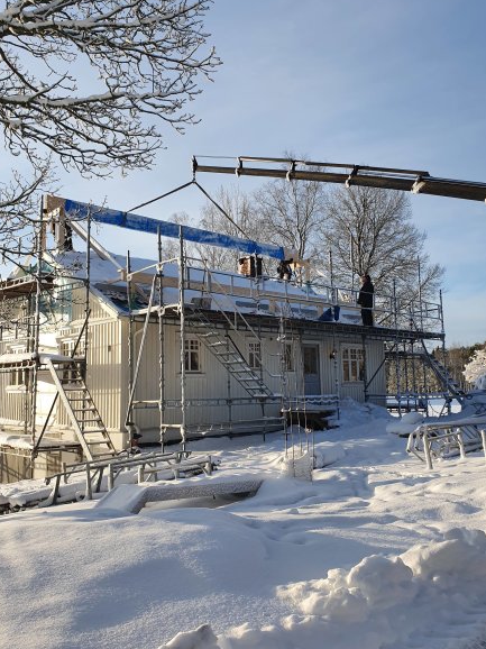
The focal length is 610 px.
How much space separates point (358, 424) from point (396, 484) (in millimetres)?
10954

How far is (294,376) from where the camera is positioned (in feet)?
70.7

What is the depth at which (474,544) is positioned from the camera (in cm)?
486

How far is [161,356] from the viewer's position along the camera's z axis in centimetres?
1596

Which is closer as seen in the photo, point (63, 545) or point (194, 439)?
point (63, 545)

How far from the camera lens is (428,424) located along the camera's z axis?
11.2 m

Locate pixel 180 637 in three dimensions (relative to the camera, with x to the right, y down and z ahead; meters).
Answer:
(-0.31, 1.53, 3.00)

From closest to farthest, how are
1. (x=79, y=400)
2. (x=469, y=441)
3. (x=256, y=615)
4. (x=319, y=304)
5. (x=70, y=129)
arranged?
(x=256, y=615)
(x=70, y=129)
(x=469, y=441)
(x=79, y=400)
(x=319, y=304)

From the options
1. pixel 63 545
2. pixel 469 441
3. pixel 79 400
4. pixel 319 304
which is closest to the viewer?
pixel 63 545

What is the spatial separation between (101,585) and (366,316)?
20.9 m

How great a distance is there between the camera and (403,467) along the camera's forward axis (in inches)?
441

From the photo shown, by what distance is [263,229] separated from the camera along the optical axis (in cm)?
3993

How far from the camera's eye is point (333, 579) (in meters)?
4.28

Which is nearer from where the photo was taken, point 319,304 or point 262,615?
point 262,615

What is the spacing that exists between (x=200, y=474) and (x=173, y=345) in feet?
22.3

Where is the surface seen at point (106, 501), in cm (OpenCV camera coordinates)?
(-183, 236, 819)

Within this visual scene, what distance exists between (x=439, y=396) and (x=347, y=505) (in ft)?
57.0

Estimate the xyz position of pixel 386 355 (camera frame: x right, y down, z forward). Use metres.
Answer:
(6.11, 1.31, 26.07)

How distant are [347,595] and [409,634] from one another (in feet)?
1.50

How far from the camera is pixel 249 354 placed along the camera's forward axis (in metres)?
20.2

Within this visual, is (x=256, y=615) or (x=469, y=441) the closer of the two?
(x=256, y=615)

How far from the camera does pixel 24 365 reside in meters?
17.2

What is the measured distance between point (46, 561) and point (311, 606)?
192 cm
